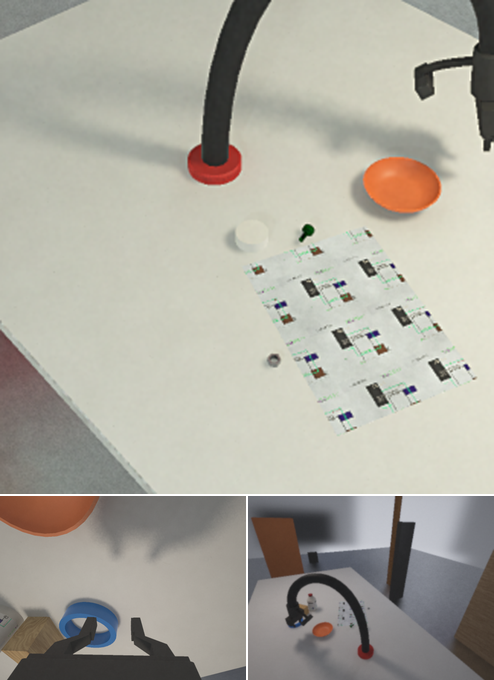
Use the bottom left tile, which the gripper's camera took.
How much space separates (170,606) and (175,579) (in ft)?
0.168

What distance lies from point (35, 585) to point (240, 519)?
0.259 metres

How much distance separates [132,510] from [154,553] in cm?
5.0

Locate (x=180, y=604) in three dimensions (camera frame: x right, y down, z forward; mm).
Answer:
(84, 24, 203)

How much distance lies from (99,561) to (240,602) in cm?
19.8

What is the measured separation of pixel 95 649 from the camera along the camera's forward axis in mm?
312

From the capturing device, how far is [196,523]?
135 millimetres

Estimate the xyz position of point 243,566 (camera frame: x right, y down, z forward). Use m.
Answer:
(0.137, -0.025, 0.158)

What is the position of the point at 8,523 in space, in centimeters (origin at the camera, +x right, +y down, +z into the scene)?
(-10.4, -5.8, 12.6)

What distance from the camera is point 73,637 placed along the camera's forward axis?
0.106 m

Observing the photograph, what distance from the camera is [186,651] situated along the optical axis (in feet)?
0.924

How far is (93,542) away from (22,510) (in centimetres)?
7.0

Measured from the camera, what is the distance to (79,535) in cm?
15.4

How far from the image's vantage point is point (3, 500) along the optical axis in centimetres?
12.5

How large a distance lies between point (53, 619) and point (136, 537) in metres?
0.211

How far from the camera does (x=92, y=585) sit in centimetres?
19.6

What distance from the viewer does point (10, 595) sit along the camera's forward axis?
226 mm

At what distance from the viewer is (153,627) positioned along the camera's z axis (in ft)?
0.796
